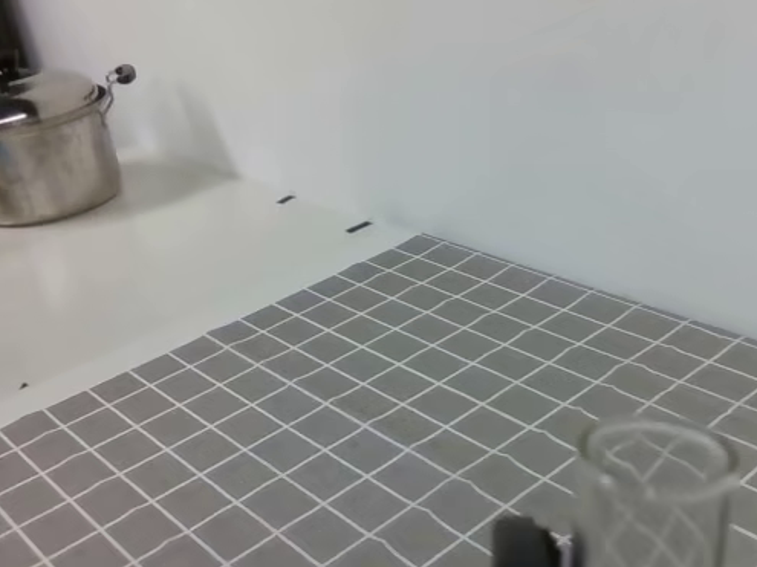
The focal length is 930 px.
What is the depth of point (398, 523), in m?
0.60
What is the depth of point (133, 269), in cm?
102.0
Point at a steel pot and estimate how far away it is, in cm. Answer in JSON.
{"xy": [23, 138], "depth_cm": 113.1}
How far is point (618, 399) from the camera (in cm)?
69.8
